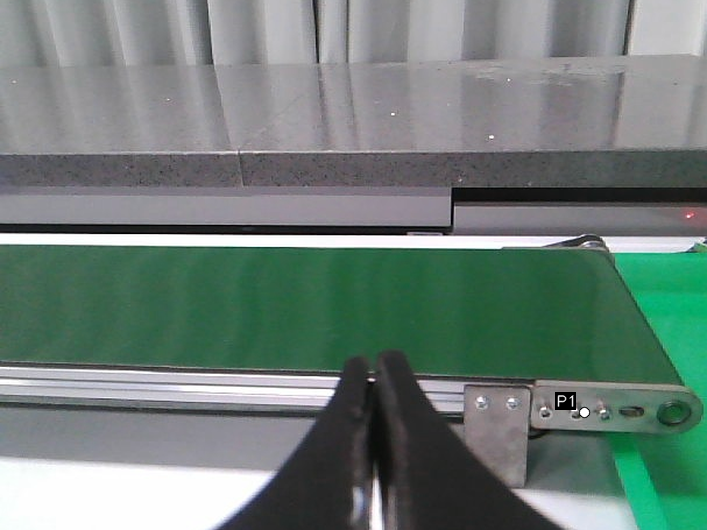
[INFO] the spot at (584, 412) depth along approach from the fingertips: 13.6 centimeters.
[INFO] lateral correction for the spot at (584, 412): Right 10.4 centimeters.
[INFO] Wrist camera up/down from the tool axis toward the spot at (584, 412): Down.
